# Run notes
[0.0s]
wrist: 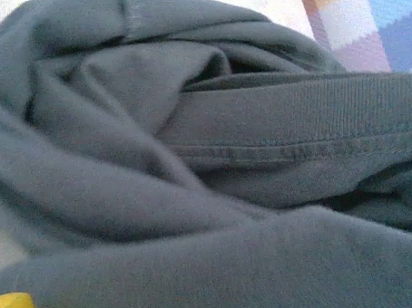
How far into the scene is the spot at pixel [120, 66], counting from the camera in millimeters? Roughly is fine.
~144 mm

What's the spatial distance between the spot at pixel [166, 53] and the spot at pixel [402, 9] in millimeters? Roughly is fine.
~623 mm

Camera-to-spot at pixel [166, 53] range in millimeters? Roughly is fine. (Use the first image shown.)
~150 mm

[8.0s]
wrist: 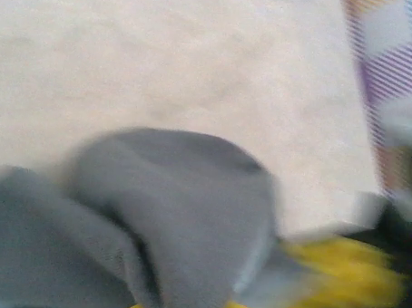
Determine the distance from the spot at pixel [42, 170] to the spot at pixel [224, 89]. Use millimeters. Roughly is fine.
~238 mm

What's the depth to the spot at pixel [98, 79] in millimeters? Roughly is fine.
~333 mm

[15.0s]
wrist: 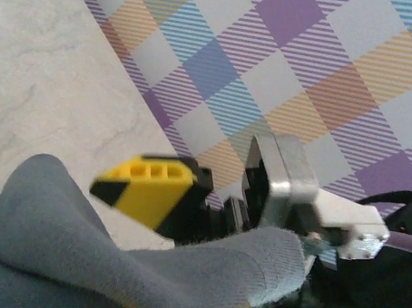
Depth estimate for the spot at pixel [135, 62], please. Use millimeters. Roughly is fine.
~764 mm

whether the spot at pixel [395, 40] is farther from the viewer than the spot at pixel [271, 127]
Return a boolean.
false

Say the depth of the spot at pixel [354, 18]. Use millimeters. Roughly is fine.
~605 mm

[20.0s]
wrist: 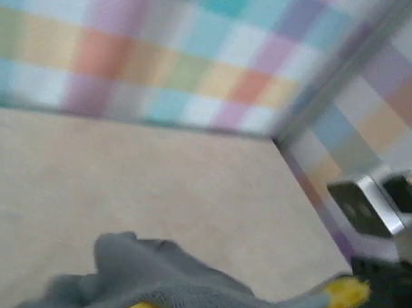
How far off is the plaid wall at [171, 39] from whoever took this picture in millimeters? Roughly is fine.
~639 mm

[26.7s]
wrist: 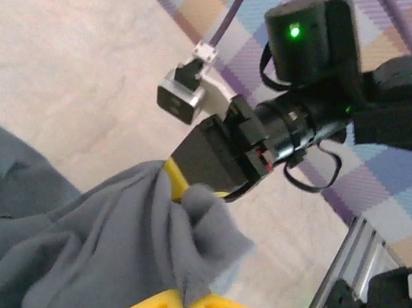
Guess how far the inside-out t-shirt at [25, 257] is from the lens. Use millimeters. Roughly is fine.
~228 mm

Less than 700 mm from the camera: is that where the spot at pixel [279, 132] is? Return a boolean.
true

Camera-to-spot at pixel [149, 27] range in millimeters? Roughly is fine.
~699 mm

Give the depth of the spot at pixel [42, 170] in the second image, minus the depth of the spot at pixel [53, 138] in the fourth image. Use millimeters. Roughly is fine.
-301 mm

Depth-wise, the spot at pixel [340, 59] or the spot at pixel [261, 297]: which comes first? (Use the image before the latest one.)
the spot at pixel [261, 297]

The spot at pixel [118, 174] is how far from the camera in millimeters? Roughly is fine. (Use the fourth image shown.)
~605 mm

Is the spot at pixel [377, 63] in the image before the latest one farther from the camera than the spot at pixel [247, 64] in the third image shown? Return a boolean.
true

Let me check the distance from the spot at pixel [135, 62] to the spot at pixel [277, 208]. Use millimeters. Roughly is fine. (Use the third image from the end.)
~669 mm

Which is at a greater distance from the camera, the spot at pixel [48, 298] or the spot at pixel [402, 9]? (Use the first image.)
the spot at pixel [402, 9]

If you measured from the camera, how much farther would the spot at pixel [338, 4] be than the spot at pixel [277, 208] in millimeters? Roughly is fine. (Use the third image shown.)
~449 mm

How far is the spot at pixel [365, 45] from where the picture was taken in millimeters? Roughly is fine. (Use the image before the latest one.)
~827 mm

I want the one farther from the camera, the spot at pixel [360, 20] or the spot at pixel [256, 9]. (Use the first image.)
the spot at pixel [360, 20]

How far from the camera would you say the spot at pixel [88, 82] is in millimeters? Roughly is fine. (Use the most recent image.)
~519 mm

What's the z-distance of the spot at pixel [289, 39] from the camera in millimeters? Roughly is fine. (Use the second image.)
~544 mm

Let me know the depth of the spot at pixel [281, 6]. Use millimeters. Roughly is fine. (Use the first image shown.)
~618 mm

